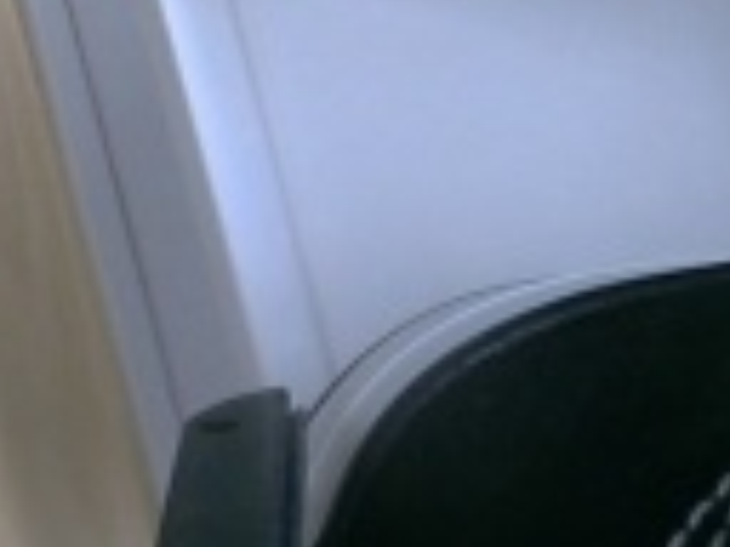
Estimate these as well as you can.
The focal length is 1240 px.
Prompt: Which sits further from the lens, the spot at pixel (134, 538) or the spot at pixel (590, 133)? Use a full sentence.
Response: Of the pair the spot at pixel (590, 133) and the spot at pixel (134, 538), the one farther out is the spot at pixel (134, 538).

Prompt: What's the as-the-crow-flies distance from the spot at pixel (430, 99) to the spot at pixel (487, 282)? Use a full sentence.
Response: The spot at pixel (487, 282) lies at a distance from the spot at pixel (430, 99) of about 27 millimetres.

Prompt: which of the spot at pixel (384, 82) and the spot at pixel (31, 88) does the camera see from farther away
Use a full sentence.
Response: Of the spot at pixel (384, 82) and the spot at pixel (31, 88), the camera is farther from the spot at pixel (31, 88).

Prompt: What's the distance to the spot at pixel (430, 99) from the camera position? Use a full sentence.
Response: The scene depth at the spot at pixel (430, 99) is 179 millimetres.

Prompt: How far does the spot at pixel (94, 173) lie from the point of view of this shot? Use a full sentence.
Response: Looking through the camera, the spot at pixel (94, 173) is about 327 millimetres away.

